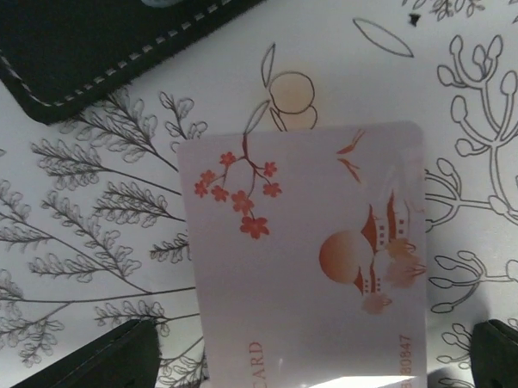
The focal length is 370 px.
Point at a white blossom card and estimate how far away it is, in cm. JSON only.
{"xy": [303, 198], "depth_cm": 8.4}
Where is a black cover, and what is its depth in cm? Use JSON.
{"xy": [64, 49], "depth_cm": 7.3}
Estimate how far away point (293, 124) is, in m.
0.081
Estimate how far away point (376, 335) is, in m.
0.092
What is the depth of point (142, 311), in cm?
9.5
